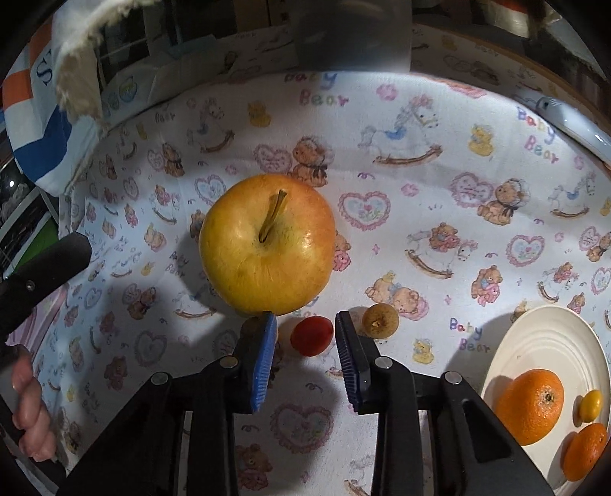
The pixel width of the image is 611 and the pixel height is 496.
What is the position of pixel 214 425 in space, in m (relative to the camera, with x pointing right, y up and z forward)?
(-0.024, -0.045, 0.047)

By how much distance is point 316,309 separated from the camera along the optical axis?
0.166 metres

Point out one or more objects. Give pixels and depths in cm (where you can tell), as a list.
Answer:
- cream plate (546, 343)
- red cherry tomato (311, 336): 13.5 cm
- bear-print cloth (420, 213): 13.9 cm
- small yellow fruit (589, 404)
- big yellow apple (267, 244): 12.2 cm

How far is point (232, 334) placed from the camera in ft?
0.511

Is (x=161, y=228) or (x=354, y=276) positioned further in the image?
(x=161, y=228)

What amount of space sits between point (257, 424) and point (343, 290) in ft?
0.367

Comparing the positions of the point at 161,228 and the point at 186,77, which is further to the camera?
the point at 161,228

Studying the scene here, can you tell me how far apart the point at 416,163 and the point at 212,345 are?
0.585 ft

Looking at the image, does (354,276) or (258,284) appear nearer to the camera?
(258,284)

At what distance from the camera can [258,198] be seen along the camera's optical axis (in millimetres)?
121

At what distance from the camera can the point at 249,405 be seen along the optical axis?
0.199 ft

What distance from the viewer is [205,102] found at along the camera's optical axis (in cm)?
12.6

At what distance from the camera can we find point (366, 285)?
0.171 m

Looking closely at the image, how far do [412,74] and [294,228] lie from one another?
109 mm

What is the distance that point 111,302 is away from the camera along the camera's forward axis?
0.593 ft

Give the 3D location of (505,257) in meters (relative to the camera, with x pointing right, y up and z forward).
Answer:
(0.150, 0.000, 0.129)

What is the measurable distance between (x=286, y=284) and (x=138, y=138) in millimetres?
208

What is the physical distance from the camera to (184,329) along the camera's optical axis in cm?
15.9
